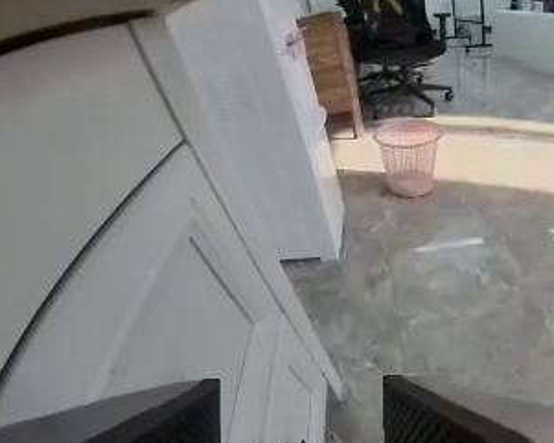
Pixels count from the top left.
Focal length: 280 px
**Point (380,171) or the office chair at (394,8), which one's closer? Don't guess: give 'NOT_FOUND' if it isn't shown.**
point (380,171)

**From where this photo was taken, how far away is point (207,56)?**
0.61 m

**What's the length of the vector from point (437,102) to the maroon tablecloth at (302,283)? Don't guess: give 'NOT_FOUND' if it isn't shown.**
NOT_FOUND

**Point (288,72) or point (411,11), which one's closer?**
point (288,72)

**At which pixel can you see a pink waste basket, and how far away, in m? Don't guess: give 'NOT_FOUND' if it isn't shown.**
(409,155), 0.96 m

